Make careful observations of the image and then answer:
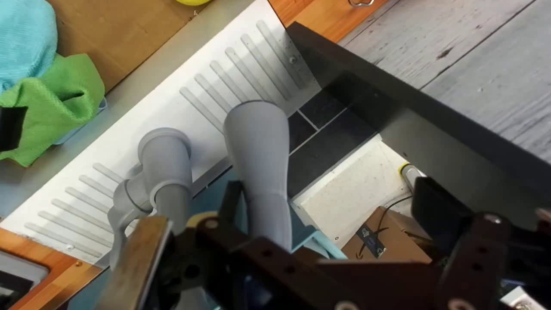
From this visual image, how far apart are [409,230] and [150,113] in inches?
50.96

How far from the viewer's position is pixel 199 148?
331mm

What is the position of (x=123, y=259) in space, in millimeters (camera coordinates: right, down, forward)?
(-45, 31, 94)

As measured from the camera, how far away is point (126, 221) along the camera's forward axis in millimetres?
272

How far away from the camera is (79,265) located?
36.6 centimetres

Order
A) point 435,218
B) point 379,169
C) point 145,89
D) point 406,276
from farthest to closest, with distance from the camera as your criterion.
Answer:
point 379,169 → point 145,89 → point 435,218 → point 406,276

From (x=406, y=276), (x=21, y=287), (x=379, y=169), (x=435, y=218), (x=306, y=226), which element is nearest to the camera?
(x=406, y=276)

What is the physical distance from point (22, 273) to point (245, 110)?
1.053 ft

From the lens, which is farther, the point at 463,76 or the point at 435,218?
the point at 463,76

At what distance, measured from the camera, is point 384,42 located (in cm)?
27.5

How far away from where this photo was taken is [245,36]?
284 mm

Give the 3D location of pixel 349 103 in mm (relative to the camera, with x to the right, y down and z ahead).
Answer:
(66, -46, 279)

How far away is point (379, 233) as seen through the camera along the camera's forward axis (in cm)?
141.7

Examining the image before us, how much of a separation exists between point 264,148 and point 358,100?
109mm

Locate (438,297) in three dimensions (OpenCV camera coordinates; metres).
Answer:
(0.037, 0.032, 0.072)

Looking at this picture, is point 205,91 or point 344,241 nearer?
point 205,91

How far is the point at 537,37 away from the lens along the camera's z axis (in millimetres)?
201

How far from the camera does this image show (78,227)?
33.7 cm

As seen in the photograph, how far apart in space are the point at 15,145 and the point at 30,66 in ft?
0.233

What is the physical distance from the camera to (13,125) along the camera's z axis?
0.264m

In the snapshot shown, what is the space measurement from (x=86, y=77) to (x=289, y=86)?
18.9 centimetres

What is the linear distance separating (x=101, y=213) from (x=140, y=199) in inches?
3.91

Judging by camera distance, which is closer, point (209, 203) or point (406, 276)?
point (406, 276)
